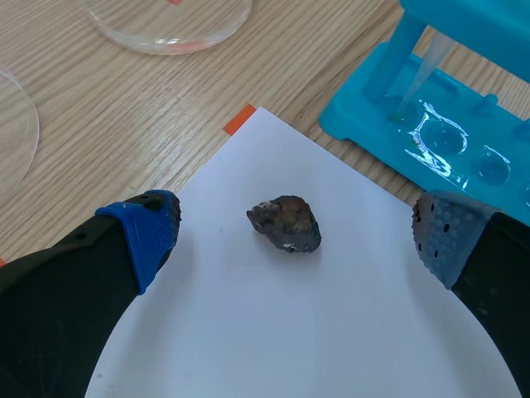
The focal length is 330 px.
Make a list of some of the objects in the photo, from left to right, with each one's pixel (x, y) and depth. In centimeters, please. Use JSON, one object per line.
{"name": "clear petri dish", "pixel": [19, 121], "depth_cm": 14.0}
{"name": "clear petri dish", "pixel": [159, 26], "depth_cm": 16.6}
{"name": "white paper sheet", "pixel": [230, 313], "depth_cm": 11.8}
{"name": "orange tape piece", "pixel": [233, 126], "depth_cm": 14.8}
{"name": "dark brown rock", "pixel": [289, 222], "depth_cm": 11.1}
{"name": "clear plastic tube", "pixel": [441, 45], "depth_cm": 10.4}
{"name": "blue test tube rack", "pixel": [451, 137], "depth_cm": 13.8}

